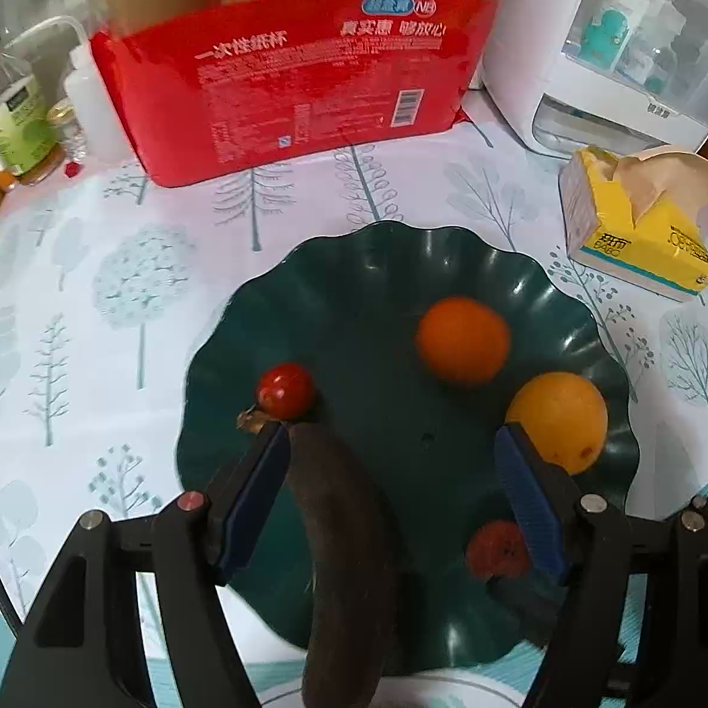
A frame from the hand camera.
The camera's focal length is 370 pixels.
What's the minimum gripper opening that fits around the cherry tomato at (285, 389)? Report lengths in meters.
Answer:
It measures about 0.028 meters.
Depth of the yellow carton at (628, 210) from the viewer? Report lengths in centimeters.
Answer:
It's roughly 21.6 centimeters from the lens.
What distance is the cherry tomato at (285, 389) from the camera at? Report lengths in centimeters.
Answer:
Looks like 16.4 centimeters.
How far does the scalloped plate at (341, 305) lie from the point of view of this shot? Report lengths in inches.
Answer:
8.0 inches.
